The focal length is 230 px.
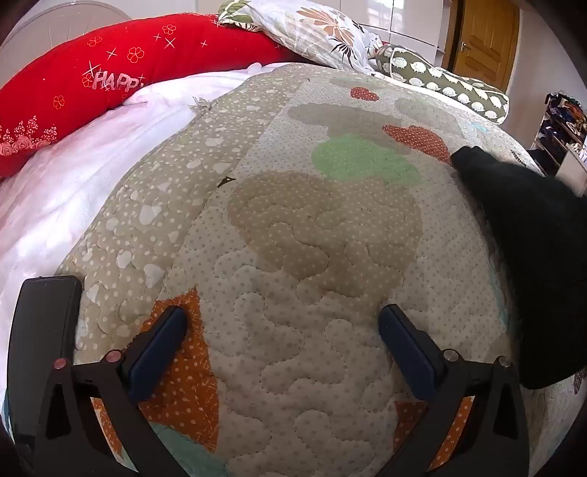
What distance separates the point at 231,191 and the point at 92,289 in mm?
116

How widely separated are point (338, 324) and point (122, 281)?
12.1cm

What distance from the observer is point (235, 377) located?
0.082m

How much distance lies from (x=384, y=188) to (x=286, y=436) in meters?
0.165

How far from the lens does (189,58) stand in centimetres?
34.6

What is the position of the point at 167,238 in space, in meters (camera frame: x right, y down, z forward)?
(-0.076, 0.000, 0.124)

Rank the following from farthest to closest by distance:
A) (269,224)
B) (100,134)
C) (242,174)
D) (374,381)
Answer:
(100,134)
(242,174)
(269,224)
(374,381)

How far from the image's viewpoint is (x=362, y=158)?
0.604ft

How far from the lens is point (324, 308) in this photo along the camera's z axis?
0.104 meters

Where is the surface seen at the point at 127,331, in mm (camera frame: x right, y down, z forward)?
(-85, 48, 88)

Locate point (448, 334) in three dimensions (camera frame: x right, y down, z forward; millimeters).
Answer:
(83, 50, 93)

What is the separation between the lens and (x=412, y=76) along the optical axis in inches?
16.14

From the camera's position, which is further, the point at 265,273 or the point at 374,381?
the point at 265,273

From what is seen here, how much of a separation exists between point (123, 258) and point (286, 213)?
10.8 centimetres

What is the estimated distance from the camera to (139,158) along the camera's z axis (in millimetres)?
177

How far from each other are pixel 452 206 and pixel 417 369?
0.144 m

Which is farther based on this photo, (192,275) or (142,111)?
(142,111)

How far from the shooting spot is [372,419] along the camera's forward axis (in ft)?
0.230

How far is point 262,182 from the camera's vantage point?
0.512 feet

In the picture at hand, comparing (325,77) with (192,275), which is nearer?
(192,275)

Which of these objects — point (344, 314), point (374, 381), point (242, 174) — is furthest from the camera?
point (242, 174)

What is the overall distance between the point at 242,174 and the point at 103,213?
0.120m

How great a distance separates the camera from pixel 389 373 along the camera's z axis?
3.30 inches
